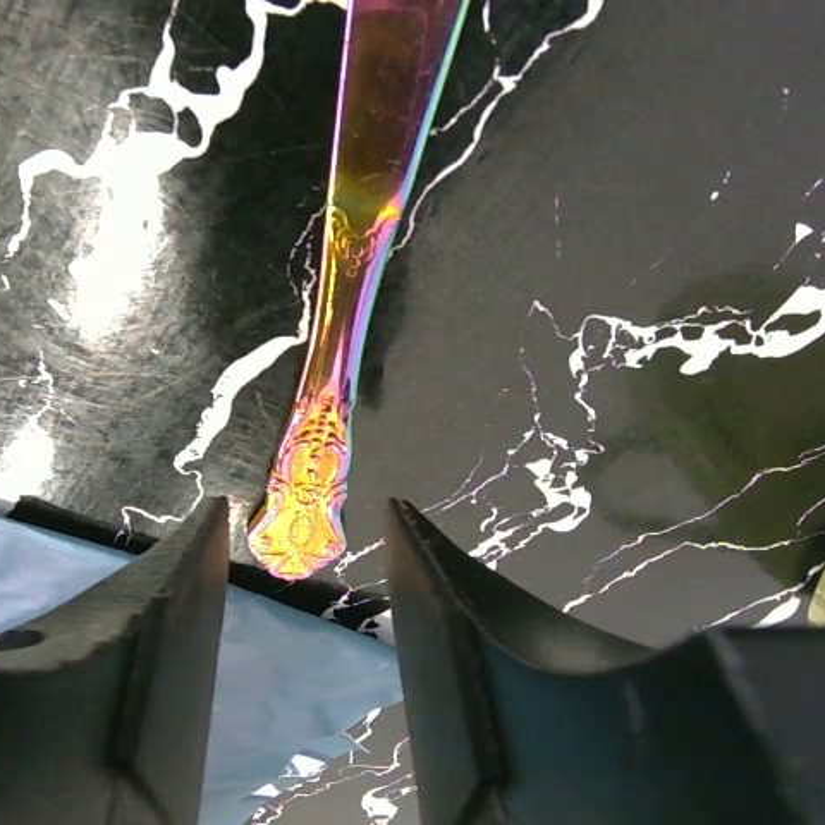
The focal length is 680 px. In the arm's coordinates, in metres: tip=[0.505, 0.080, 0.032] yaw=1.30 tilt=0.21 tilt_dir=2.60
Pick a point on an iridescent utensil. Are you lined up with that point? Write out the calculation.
Iridescent utensil: at (399, 42)
Where the gripper would land: (301, 464)
Offset right in the picture ~ 0.017 m
Offset up in the picture ~ 0.088 m
Picture right, in the arm's axes = (cos(yaw), sin(yaw)) = (cos(1.30), sin(1.30)) = (0.267, 0.964)
Picture up, in the arm's axes = (-sin(yaw), cos(yaw)) = (-0.964, 0.267)
Move = offset right * picture right + offset up * picture up = 0.017 * (0.267, 0.964) + 0.088 * (-0.964, 0.267) = (-0.080, 0.040) m
Target = tip + move = (0.505, 0.080) + (-0.080, 0.040) = (0.425, 0.120) m
Length of the move = sqrt((-0.080)**2 + 0.040**2) = 0.089 m
Lined up (within 0.02 m)? 0.089 >= 0.02, so no
